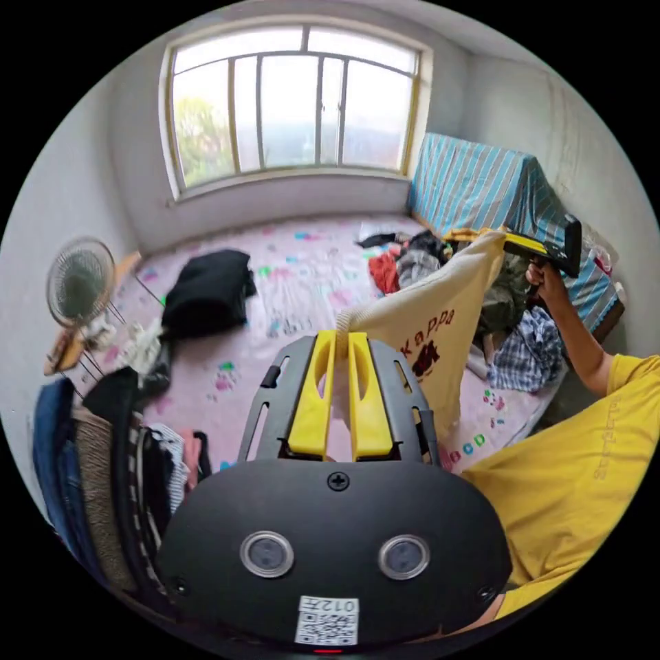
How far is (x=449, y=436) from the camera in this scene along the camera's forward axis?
0.640 metres

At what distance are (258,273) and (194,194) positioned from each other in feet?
4.778

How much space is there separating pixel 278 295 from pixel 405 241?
1.261 metres

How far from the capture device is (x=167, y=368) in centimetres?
76.3

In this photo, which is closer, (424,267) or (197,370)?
(197,370)

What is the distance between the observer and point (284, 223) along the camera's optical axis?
77.53 inches

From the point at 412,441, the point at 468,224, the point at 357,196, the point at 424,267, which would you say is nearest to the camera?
the point at 412,441

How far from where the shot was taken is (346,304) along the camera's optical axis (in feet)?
3.670

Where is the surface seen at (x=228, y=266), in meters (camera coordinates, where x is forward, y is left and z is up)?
(1.065, 0.655, 0.435)

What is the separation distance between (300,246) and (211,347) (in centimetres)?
114.5

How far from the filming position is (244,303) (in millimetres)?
1040

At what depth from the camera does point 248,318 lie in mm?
1036

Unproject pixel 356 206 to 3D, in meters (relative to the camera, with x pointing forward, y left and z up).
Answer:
(2.146, -0.301, 1.653)

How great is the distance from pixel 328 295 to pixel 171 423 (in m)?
1.093

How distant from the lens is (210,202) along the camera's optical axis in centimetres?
157.3

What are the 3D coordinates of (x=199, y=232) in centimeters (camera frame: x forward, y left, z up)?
(179.5, 160.9, 123.7)

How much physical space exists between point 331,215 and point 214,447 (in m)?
2.529

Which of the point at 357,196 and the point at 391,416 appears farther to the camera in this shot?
the point at 357,196

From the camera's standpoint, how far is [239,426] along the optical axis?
0.670 m

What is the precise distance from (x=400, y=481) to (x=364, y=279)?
1328mm

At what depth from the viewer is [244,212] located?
181.5 cm

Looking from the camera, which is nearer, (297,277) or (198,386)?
(198,386)

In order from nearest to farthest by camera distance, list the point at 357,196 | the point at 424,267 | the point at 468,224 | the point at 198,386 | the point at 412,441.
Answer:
1. the point at 412,441
2. the point at 198,386
3. the point at 424,267
4. the point at 468,224
5. the point at 357,196
